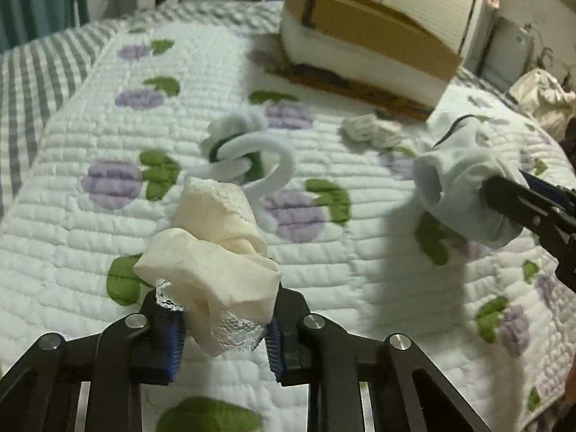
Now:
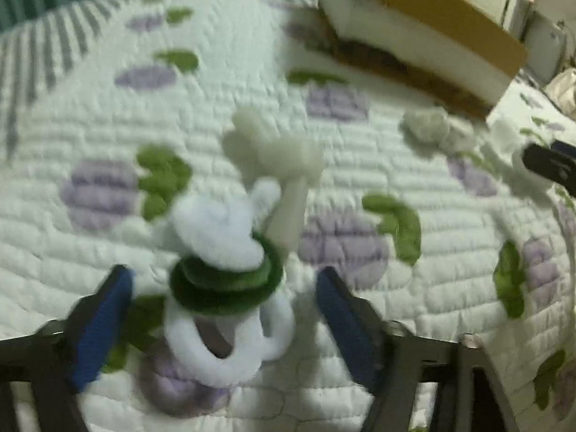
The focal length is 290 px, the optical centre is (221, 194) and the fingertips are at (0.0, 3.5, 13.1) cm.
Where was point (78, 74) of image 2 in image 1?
[82, 94]
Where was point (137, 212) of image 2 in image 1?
[142, 195]
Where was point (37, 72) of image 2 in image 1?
[46, 91]
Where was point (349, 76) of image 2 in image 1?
[300, 93]
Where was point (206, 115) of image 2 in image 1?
[188, 128]
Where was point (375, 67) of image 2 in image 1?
[321, 85]
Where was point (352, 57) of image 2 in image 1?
[303, 78]
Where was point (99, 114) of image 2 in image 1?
[107, 127]
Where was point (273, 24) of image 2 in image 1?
[239, 51]
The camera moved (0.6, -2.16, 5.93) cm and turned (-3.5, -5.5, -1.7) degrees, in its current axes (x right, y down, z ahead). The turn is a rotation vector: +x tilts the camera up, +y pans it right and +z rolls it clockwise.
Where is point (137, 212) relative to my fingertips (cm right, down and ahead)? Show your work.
Match in image 1: (142, 195)
Lens distortion: small
With the camera's turn undone = (142, 195) rotated by (3.5, 5.5, 1.7) degrees = (171, 176)
Shift in y = 176 − 212 = -36 px
Pixels from centre = 176 − 194 = -18 px
Depth = (focal length × move down − pixels from centre × move ahead) / shift = (290 × (-2.16) − (-18) × 5.93) / (-36) = (-626.4 − (-106.74)) / (-36) = -519.66 / (-36) = 14.4 cm
Right of the camera = (x − centre x) × depth / focal length = (137 − 221) × 14.4 / 290 = -4.2 cm
Down from the camera = (y − centre y) × depth / focal length = (212 − 194) × 14.4 / 290 = 0.9 cm
Offset = (right, down, depth) − fingertips = (-4.2, 0.9, 14.4) − (0.0, 3.5, 13.1) = (-4.2, -2.6, 1.3) cm
Between the fingers? no
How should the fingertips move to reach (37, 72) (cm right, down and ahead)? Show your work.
Match in image 1: (46, 91)
Lens distortion: too large to triangulate
Depth by eye ≈ 20.7 cm
Right of the camera ≈ -16.8 cm
Down from the camera ≈ -11.1 cm
Offset = (right, down, depth) − fingertips = (-16.8, -11.1, 20.7) − (0.0, 3.5, 13.1) = (-16.8, -14.6, 7.6) cm
Between the fingers? no
